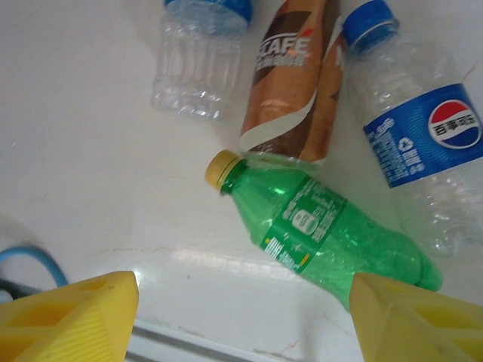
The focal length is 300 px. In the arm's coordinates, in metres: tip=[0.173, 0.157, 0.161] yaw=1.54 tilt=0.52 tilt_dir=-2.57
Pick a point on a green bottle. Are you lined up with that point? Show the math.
Green bottle: pixel (332, 234)
Going straight down, the gripper lands at: (290, 230)
Gap right in the image ≈ 0.024 m
Gap up in the image ≈ -0.001 m
Image right, in the arm's axes = (cos(yaw), sin(yaw)) = (cos(1.54), sin(1.54)) = (0.031, 1.000)
Image up, in the arm's axes = (-sin(yaw), cos(yaw)) = (-1.000, 0.031)
Move = gap right * image right + gap up * image up = 0.024 * (0.031, 1.000) + (-0.001) * (-1.000, 0.031) = (0.002, 0.024) m
Goal = tip + move = (0.173, 0.157) + (0.002, 0.024) = (0.175, 0.181) m
Length of the move = sqrt(0.002^2 + 0.024^2) = 0.024 m
Lined up (within 0.02 m)? 0.024 >= 0.02, so no
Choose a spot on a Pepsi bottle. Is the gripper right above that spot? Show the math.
Pepsi bottle: pixel (423, 128)
Going straight down, the gripper lands at: (290, 230)
Gap right in the image ≈ 0.070 m
Gap up in the image ≈ 0.059 m
Image right, in the arm's axes = (cos(yaw), sin(yaw)) = (cos(1.54), sin(1.54)) = (0.031, 1.000)
Image up, in the arm's axes = (-sin(yaw), cos(yaw)) = (-1.000, 0.031)
Move = gap right * image right + gap up * image up = 0.070 * (0.031, 1.000) + 0.059 * (-1.000, 0.031) = (-0.057, 0.072) m
Goal = tip + move = (0.173, 0.157) + (-0.057, 0.072) = (0.116, 0.229) m
Length of the move = sqrt((-0.057)^2 + 0.072^2) = 0.092 m
Lined up (within 0.02 m)? 0.092 >= 0.02, so no
